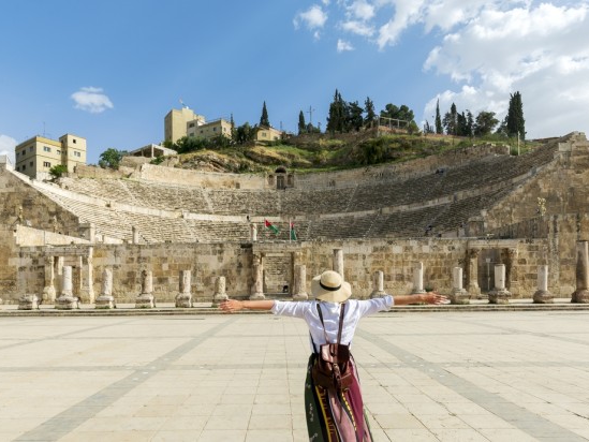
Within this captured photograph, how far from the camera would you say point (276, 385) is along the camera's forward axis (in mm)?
6937

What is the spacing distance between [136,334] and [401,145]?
59519 mm

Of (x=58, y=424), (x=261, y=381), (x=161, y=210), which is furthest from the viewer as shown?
(x=161, y=210)

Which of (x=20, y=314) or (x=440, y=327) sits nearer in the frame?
(x=440, y=327)

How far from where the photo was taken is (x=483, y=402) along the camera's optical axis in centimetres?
593

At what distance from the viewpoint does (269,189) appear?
6039cm

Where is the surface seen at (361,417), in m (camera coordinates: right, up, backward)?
(0.49, -1.44, -3.53)

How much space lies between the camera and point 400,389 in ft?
21.8

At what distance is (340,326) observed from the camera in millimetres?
3658

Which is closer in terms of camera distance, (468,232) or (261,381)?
(261,381)

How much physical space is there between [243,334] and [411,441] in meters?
8.86

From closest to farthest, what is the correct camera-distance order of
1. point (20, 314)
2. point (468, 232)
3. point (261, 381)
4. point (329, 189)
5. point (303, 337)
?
point (261, 381), point (303, 337), point (20, 314), point (468, 232), point (329, 189)

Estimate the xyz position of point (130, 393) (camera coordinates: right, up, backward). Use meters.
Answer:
(-2.25, -2.36, -6.54)

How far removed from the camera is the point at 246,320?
17795mm

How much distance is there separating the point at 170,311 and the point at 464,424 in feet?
54.0

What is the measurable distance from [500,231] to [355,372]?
30255mm

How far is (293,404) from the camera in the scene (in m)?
5.93

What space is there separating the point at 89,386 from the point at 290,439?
3.63m

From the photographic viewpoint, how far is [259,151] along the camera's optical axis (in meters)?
73.2

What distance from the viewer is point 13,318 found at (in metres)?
19.1

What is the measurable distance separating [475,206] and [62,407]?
3715 cm

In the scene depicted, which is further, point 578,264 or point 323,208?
point 323,208

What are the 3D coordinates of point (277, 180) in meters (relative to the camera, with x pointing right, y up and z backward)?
(-2.22, 5.17, -61.62)
